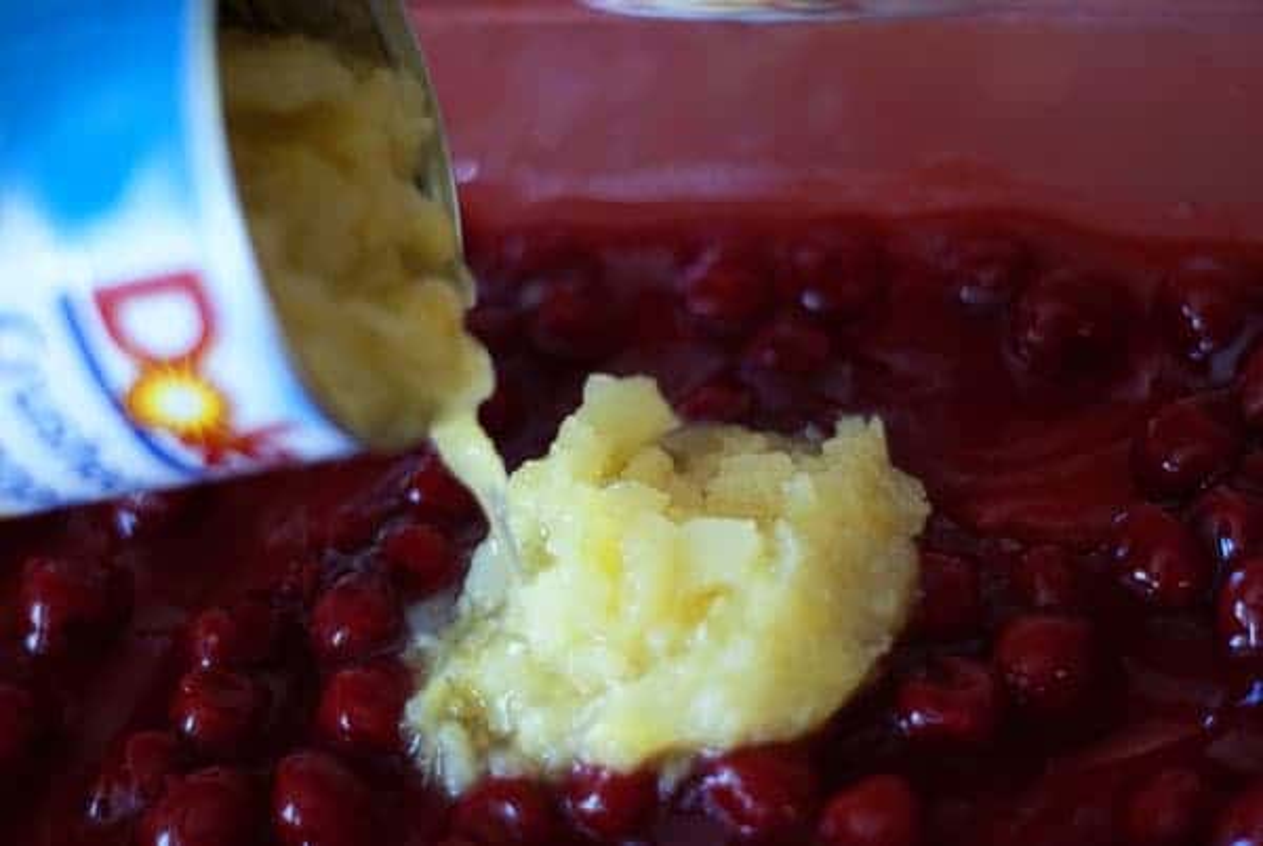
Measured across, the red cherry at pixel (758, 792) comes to 1.9 cm.
